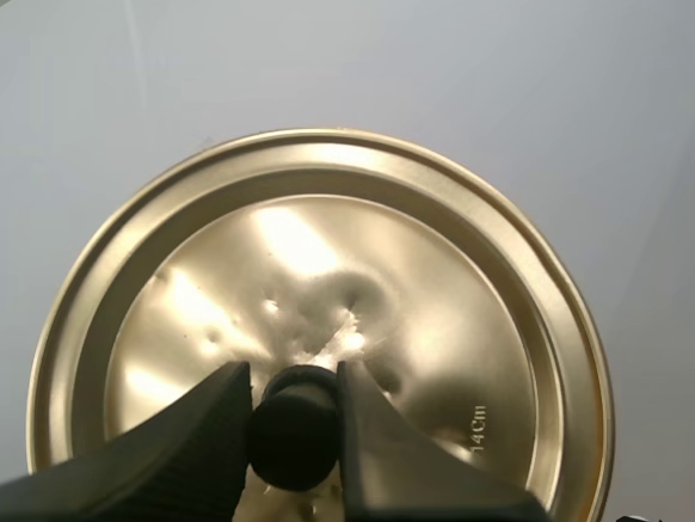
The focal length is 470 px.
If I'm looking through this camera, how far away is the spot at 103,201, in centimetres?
It's 42 cm away.
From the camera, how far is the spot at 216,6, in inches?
Roughly 16 in from the viewpoint.
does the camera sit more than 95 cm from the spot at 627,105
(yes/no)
No.
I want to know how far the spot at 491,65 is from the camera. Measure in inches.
Its depth is about 15 in.
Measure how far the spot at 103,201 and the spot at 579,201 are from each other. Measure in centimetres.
It's about 43 cm.
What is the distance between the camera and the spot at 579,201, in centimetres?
42 cm.
